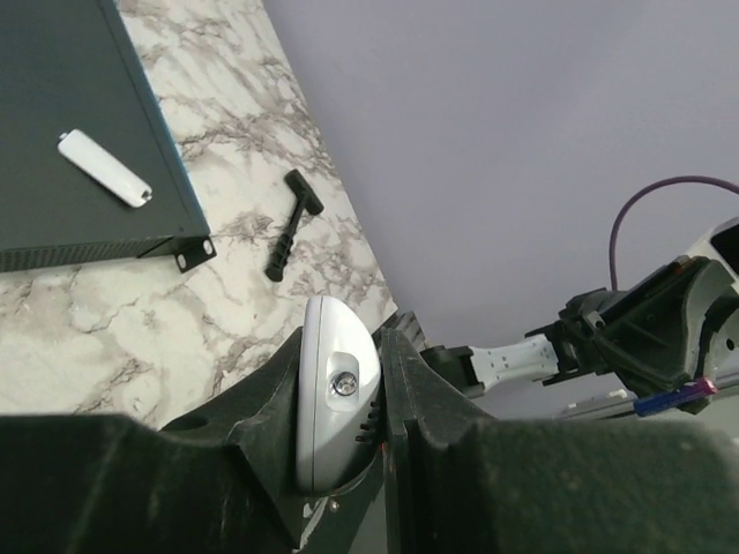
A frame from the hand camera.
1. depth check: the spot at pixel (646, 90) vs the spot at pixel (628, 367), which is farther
the spot at pixel (646, 90)
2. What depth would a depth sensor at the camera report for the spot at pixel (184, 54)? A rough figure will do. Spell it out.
fifty-four centimetres
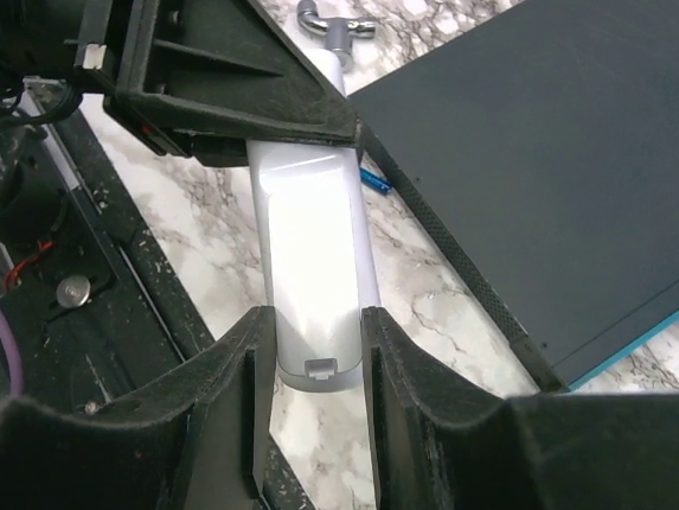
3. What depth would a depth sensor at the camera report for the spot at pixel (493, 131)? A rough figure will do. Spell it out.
thirty-eight centimetres
